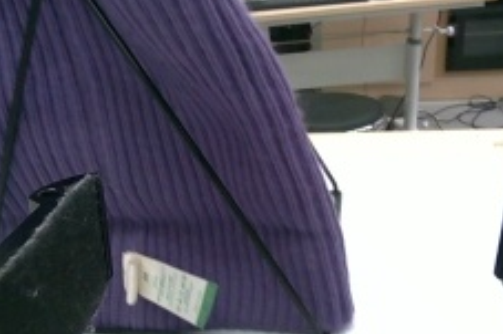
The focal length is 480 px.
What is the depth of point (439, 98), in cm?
246.9
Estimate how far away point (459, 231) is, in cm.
30.6
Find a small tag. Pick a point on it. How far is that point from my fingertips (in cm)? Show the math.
Where the fingertips would meet: at (290, 215), depth: about 11.2 cm
Small tag: at (167, 288), depth: about 22.9 cm
Forward = object depth - fingertip depth = 22.9 - 11.2 = 11.7 cm
Right of the fingertips: about -4.9 cm
Down from the fingertips: about 4.3 cm
Distance = sqrt(forward^2 + right^2 + down^2) = sqrt(11.7^2 + (-4.9)^2 + 4.3^2) = 13.4 cm
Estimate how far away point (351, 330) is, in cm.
23.6
